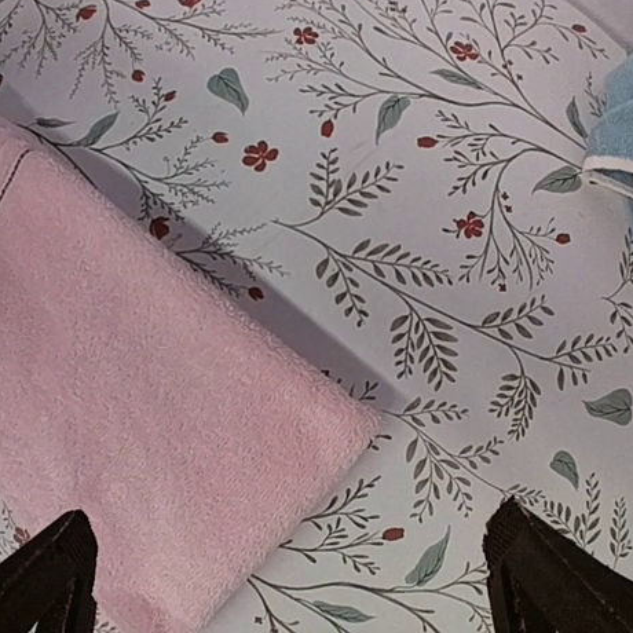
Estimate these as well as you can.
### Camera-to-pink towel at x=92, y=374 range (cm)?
19.7 centimeters.

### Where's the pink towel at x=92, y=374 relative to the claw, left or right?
Left.

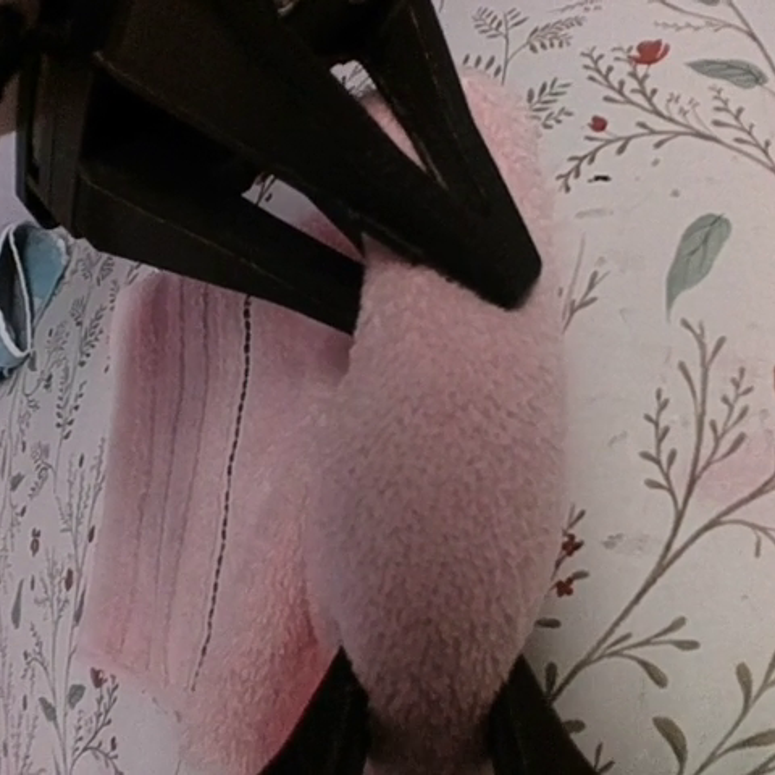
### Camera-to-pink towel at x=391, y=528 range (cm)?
8.0 centimeters.

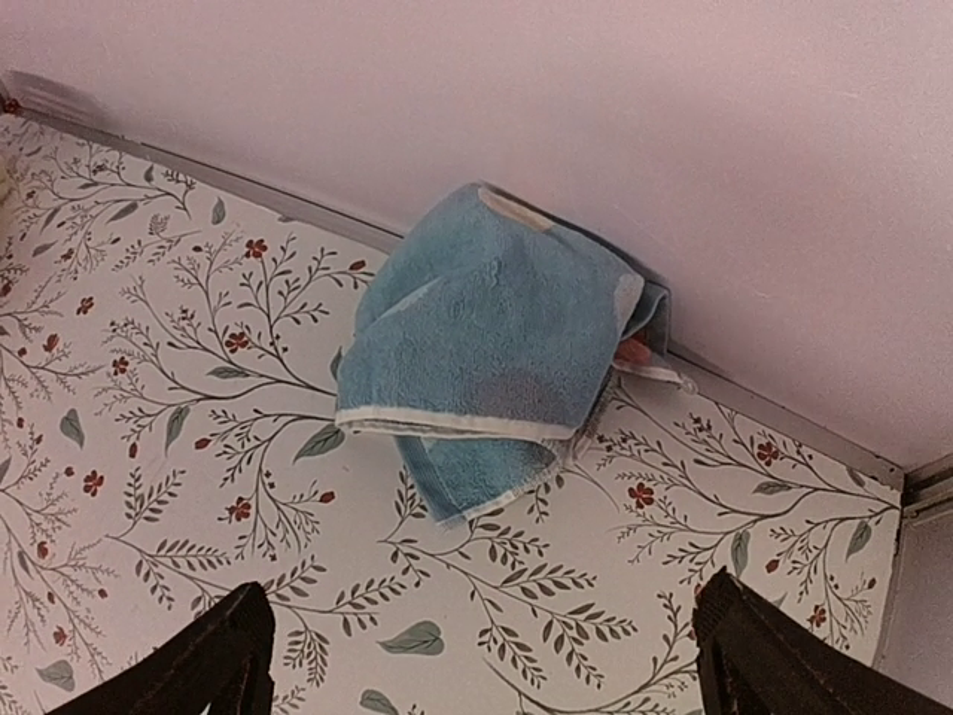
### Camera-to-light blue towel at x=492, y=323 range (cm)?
23.2 centimeters.

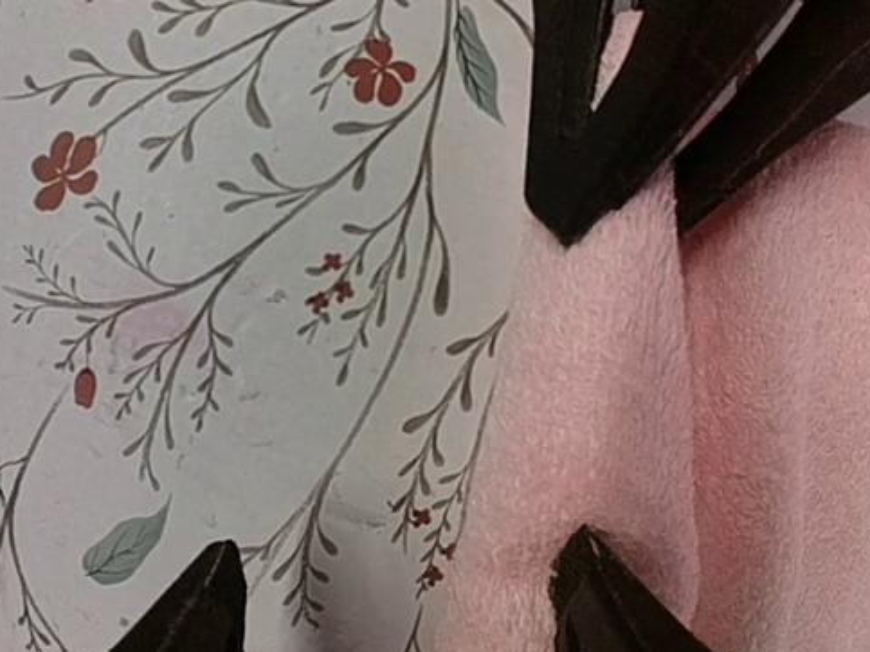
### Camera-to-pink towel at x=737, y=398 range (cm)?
11.0 centimeters.

